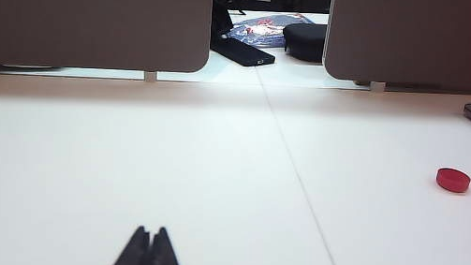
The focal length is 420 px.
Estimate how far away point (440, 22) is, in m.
0.684
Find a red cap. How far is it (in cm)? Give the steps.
Position in the image: (452, 181)
Edges: (450, 191), (455, 169)
Size in the image = sqrt((455 - 450)^2 + (191 - 169)^2) = 23 px
True size: about 2.6 cm
Distance from the camera = focal length * true size / size in the image = 420 * 2.6 / 23 = 47.5 cm
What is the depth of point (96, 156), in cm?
50.2
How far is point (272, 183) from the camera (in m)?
0.466
